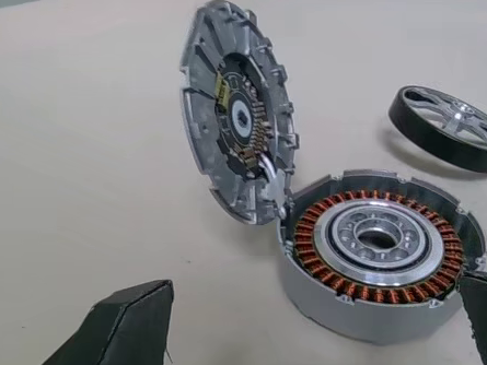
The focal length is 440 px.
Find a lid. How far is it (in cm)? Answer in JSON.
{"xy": [236, 106], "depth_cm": 17.0}
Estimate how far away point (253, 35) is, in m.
0.18
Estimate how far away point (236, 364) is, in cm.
16.0
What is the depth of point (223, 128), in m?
0.16
